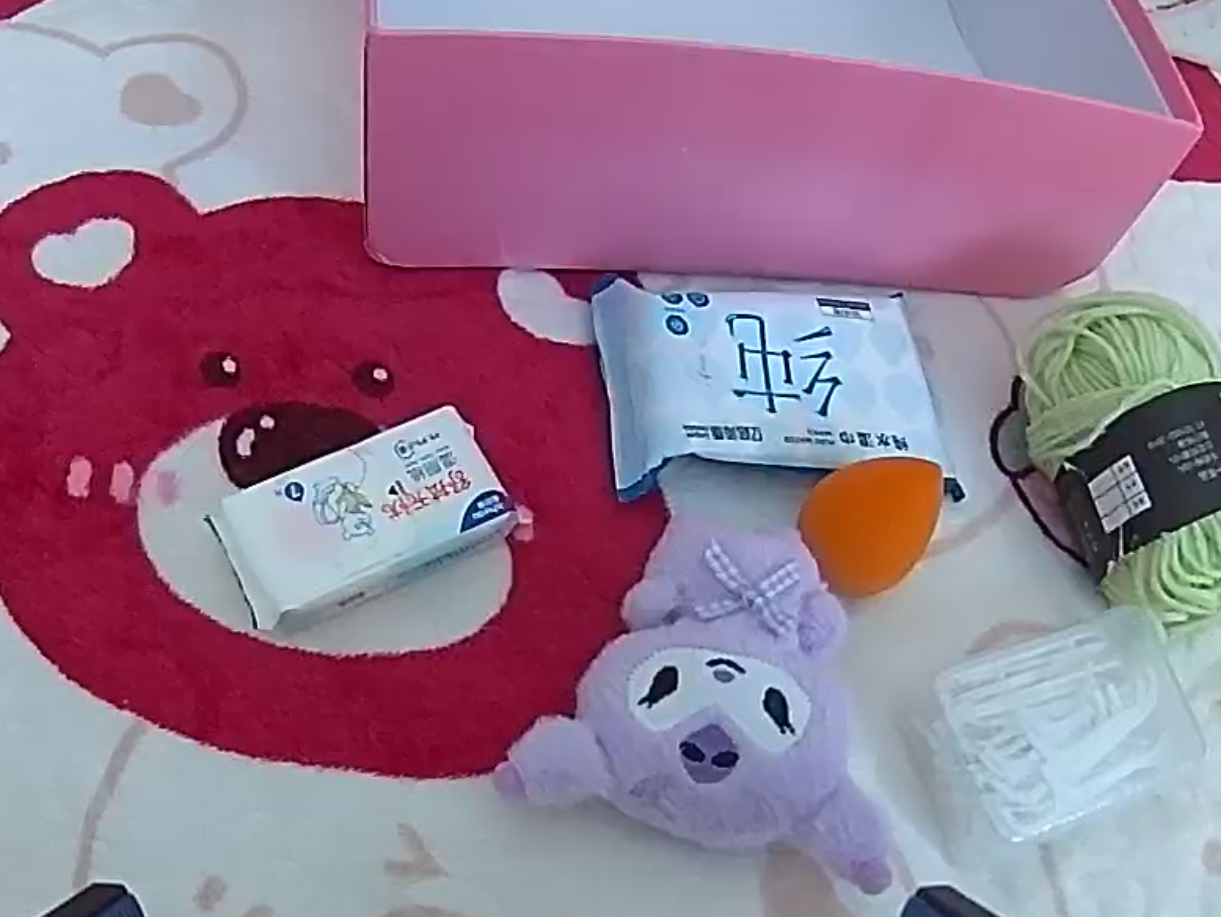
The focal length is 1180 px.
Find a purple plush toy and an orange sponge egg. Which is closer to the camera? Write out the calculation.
Purple plush toy: pixel (713, 721), depth ~ 31.0 cm
Orange sponge egg: pixel (870, 515), depth ~ 34.2 cm
Compare the depths: 31.0 < 34.2
Closer: purple plush toy
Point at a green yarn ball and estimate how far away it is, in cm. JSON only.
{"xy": [1113, 352], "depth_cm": 34.5}
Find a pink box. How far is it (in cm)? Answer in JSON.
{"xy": [686, 11], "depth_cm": 46.7}
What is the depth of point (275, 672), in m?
0.336
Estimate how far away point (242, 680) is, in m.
0.334
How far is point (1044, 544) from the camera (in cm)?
38.7
